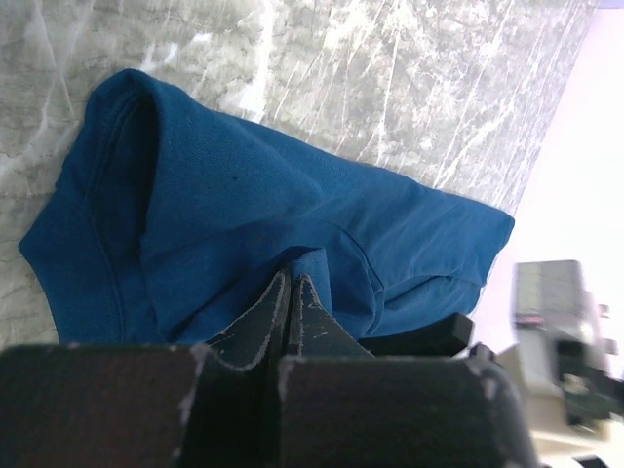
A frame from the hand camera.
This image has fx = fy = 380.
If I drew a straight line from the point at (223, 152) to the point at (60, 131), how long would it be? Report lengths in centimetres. Approximately 5.3 centimeters
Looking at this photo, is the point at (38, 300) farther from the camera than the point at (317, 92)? No
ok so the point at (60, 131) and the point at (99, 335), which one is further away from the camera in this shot The point at (99, 335)
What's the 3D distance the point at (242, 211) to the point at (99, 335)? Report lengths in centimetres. Approximately 7.7 centimeters
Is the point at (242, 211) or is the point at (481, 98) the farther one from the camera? The point at (481, 98)
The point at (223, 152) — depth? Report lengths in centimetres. Approximately 14.2 centimeters
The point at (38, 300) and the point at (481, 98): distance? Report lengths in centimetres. Approximately 39.0 centimeters
